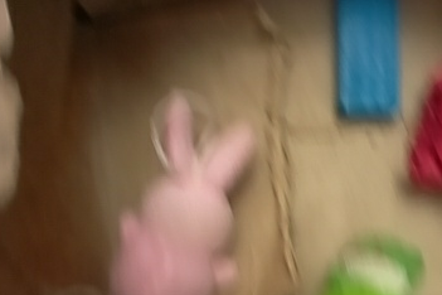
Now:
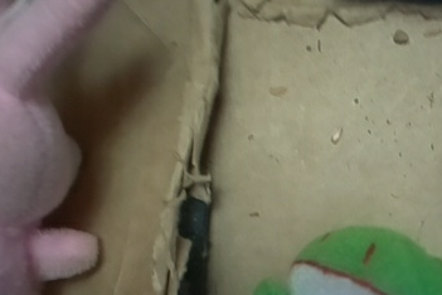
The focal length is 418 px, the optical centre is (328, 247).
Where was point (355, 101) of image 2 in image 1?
[354, 171]
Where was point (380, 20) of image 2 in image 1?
[360, 132]
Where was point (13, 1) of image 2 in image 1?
[201, 146]
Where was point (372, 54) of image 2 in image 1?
[358, 148]
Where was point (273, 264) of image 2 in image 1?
[328, 257]
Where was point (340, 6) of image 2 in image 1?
[340, 127]
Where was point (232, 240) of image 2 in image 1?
[304, 249]
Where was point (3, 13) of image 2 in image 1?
[198, 152]
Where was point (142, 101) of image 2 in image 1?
[245, 185]
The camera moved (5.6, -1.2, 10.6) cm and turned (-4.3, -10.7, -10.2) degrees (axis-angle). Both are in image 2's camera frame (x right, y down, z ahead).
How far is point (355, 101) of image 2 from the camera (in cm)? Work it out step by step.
Match in image 1: (354, 171)
Lens distortion: small
Corrected for the turn = (354, 171) rotated by (4.3, 10.7, 10.2) degrees = (452, 148)
Disparity in x = 452 - 355 = 97 px
Pixels from centre = 452 - 328 = 124 px
Depth = (focal length * move right - pixels from centre * move ahead) / disparity = (418 * 5.6 - 124 * 10.6) / 97 = (2340.8 - 1314.4) / 97 = 1026.4 / 97 = 10.6 cm
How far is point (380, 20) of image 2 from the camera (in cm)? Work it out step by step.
Match in image 1: (360, 132)
Lens distortion: too large to triangulate
Estimated depth ~ 10.6 cm
